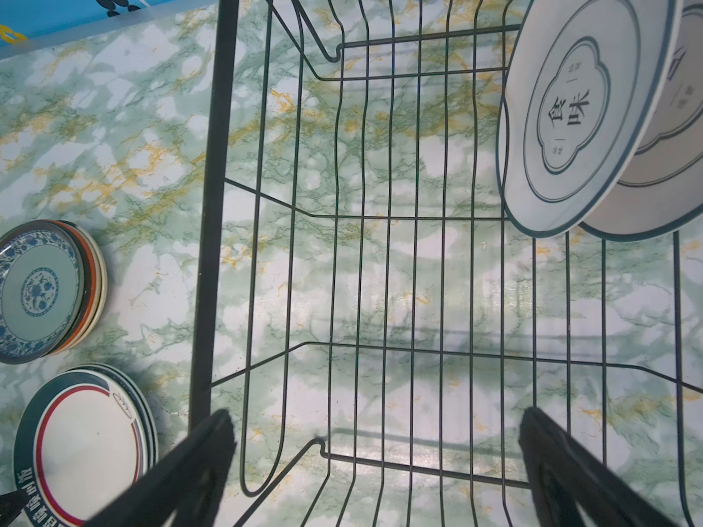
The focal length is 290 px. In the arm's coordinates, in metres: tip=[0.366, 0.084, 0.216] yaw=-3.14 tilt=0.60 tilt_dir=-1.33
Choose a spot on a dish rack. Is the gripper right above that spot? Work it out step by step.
Dish rack: pixel (438, 323)
Where the gripper would land: (401, 339)
Error right in the image ≈ 0.035 m
Error up in the image ≈ 0.016 m
Image right, in the arm's axes = (cos(yaw), sin(yaw)) = (cos(-3.14), sin(-3.14)) = (-1.000, -0.002)
Image up, in the arm's axes = (-sin(yaw), cos(yaw)) = (0.002, -1.000)
Move = error right * image right + error up * image up = 0.035 * (-1.000, -0.002) + 0.016 * (0.002, -1.000) = (-0.035, -0.016) m
Goal = tip + move = (0.366, 0.084) + (-0.035, -0.016) = (0.331, 0.068) m
Distance to move = sqrt((-0.035)^2 + (-0.016)^2) = 0.038 m
Lined up (within 0.02 m)? 0.038 >= 0.02, so no
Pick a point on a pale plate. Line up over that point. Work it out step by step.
Pale plate: pixel (81, 451)
Where the gripper would land: (401, 339)
Error right in the image ≈ -0.370 m
Error up in the image ≈ -0.130 m
Image right, in the arm's axes = (cos(yaw), sin(yaw)) = (cos(-3.14), sin(-3.14)) = (-1.000, -0.002)
Image up, in the arm's axes = (-sin(yaw), cos(yaw)) = (0.002, -1.000)
Move = error right * image right + error up * image up = -0.370 * (-1.000, -0.002) + (-0.130) * (0.002, -1.000) = (0.370, 0.131) m
Goal = tip + move = (0.366, 0.084) + (0.370, 0.131) = (0.736, 0.215) m
Distance to move = sqrt(0.370^2 + 0.131^2) = 0.393 m
Lined up to begin with (within 0.02 m)? 0.393 >= 0.02, so no
